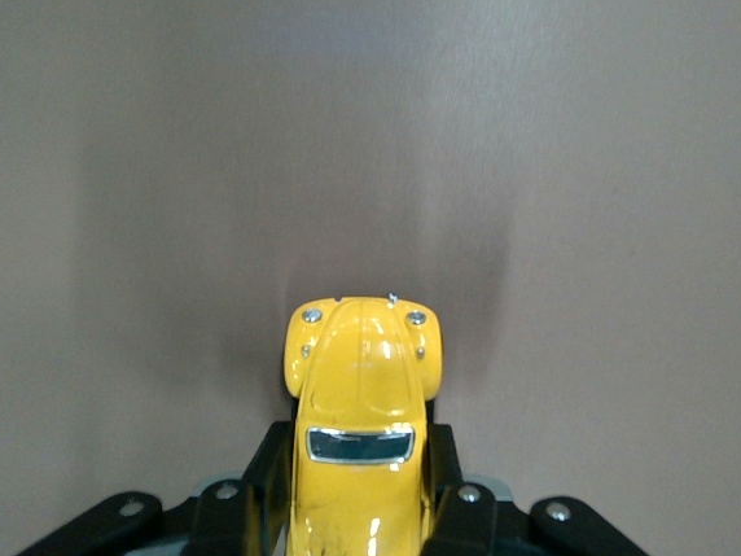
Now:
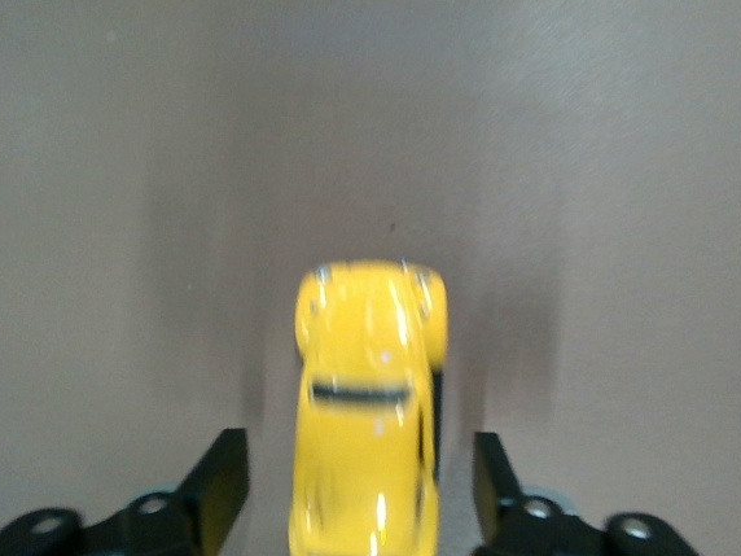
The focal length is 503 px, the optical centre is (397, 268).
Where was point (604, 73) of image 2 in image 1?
[532, 344]
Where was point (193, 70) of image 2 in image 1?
[89, 344]
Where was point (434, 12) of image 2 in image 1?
[358, 281]
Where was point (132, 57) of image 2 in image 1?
[14, 328]
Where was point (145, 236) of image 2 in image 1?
[49, 526]
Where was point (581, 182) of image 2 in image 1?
[508, 453]
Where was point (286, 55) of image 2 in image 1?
[196, 327]
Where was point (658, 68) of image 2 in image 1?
[585, 338]
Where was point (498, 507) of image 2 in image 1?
on the gripper
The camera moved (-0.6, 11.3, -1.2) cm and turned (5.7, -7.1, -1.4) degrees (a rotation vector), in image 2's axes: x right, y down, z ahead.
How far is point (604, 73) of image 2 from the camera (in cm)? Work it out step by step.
Same point in image 1: (532, 344)
Lens distortion: small
With the camera's turn undone = (532, 344) rotated by (-5.7, 7.1, 1.4) degrees = (603, 405)
Shift in y = 405 - 73 = 332 px
Pixels from centre = 405 - 268 = 137 px
Depth = (focal length * move down - pixels from centre * move ahead) / shift = (503 * 11.3 - 137 * (-1.2)) / 332 = (5683.9 - (-164.4)) / 332 = 5848.3 / 332 = 17.6 cm
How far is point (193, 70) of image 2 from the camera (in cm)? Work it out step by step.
Same point in image 1: (89, 344)
Lens distortion: small
With the camera's turn undone = (89, 344) rotated by (-5.7, 7.1, 1.4) degrees = (162, 383)
Shift in y = 383 - 70 = 313 px
Pixels from centre = 383 - 268 = 115 px
Depth = (focal length * move down - pixels from centre * move ahead) / shift = (503 * 11.3 - 115 * (-1.2)) / 313 = (5683.9 - (-138)) / 313 = 5821.9 / 313 = 18.6 cm
